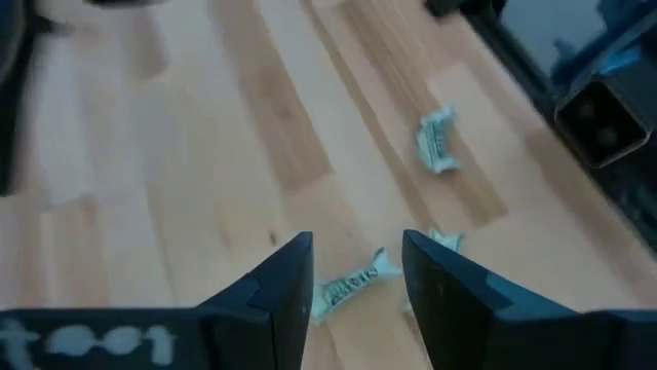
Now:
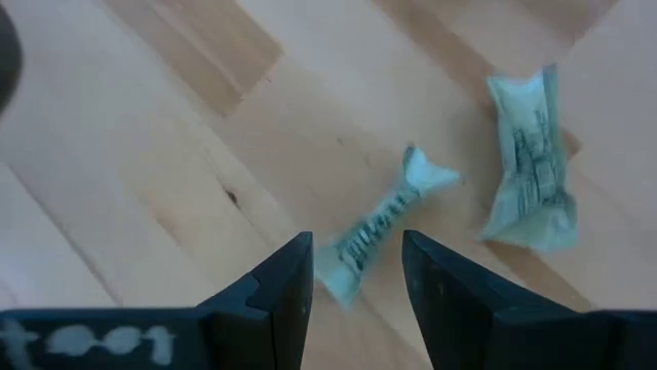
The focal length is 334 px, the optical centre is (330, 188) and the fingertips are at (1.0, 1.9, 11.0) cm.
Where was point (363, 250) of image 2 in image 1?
[338, 294]
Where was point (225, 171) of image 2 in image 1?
[277, 224]
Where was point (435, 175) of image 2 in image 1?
[389, 267]
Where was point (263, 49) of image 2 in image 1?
[324, 165]
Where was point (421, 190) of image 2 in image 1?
[379, 273]
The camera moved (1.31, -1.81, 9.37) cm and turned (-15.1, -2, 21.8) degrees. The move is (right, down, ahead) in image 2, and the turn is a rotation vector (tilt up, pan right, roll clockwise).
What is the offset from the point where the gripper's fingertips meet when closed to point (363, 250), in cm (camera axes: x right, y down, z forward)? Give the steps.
Same point in image 1: (338, 294)
Lens distortion: small
Without the rotation = (338, 294) rotated by (15.1, 2, -21.8) degrees = (370, 193)
Shift in y = 193 - 250 = -57 px
Pixels from centre = 193 - 188 = 5 px
Depth = (focal length × move down - pixels from centre × move ahead) / shift = (334 × (-1.81) - 5 × 9.37) / (-57) = (-604.54 - 46.85) / (-57) = -651.39 / (-57) = 11.4 cm
Right of the camera = (x - centre x) × depth / focal length = (363 - 330) × 11.4 / 334 = 1.1 cm
Down from the camera = (y - centre y) × depth / focal length = (250 - 188) × 11.4 / 334 = 2.1 cm
Offset = (right, down, depth) - fingertips = (1.1, 2.1, 11.4) - (1.0, 1.9, 11.0) = (0.1, 0.2, 0.4) cm
Between the fingers? yes
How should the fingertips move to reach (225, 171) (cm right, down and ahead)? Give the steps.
Same point in image 1: (277, 224)
Lens distortion: small
Without the rotation = (277, 224) rotated by (15.1, 2, -21.8) degrees = (289, 153)
Shift in x = 289 - 225 = 64 px
Pixels from centre = 289 - 330 = -41 px
Depth = (focal length × move right - pixels from centre × move ahead) / shift = (334 × 1.31 - (-41) × 9.37) / 64 = (437.54 - (-384.17)) / 64 = 821.71 / 64 = 12.8 cm
Right of the camera = (x - centre x) × depth / focal length = (225 - 330) × 12.8 / 334 = -4.0 cm
Down from the camera = (y - centre y) × depth / focal length = (171 - 188) × 12.8 / 334 = -0.7 cm
Offset = (right, down, depth) - fingertips = (-4.0, -0.7, 12.8) - (1.0, 1.9, 11.0) = (-5.0, -2.6, 1.8) cm
Between the fingers? no
